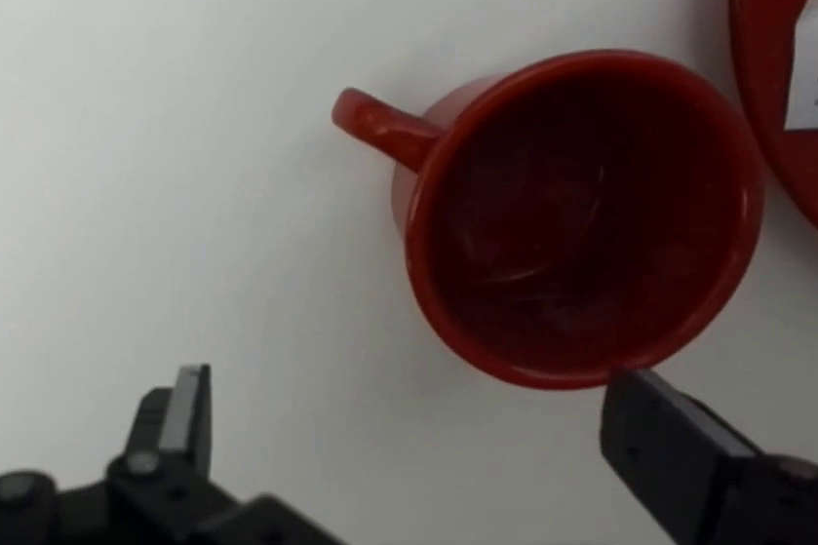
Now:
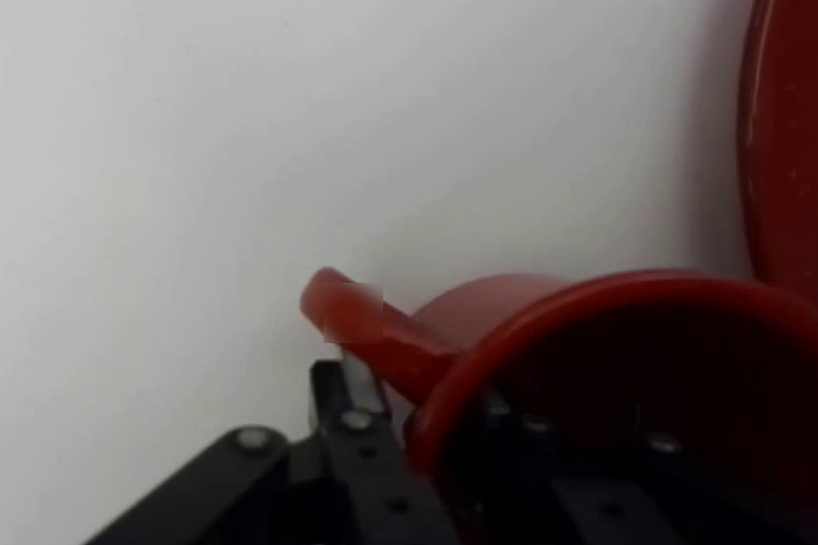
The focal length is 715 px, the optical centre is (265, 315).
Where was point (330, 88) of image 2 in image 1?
out of view
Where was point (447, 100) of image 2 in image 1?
out of view
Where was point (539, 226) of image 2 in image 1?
[563, 23]
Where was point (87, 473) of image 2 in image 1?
[203, 232]
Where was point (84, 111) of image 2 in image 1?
out of view
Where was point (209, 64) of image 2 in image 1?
out of view
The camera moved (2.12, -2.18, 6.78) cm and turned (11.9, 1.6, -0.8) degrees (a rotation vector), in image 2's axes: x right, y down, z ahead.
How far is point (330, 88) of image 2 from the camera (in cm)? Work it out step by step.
Same point in image 1: out of view, so can't triangulate
Depth by eye ~ 20.1 cm
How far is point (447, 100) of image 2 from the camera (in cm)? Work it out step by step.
Same point in image 1: out of view, so can't triangulate
Depth by eye ~ 20.1 cm
